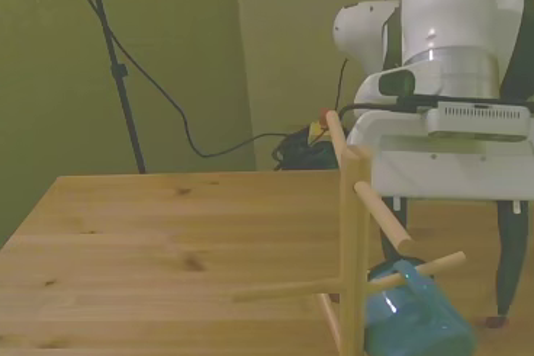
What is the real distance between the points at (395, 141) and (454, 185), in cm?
6.3
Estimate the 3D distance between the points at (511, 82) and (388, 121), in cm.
17.8
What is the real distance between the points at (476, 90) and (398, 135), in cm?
7.5
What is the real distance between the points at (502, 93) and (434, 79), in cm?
15.3
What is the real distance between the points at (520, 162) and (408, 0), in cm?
17.7
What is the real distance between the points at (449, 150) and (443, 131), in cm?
1.8
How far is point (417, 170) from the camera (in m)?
0.489
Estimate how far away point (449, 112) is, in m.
0.490
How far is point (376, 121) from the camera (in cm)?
48.9
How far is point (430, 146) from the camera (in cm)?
49.7
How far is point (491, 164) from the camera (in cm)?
49.8
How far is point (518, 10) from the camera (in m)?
0.592
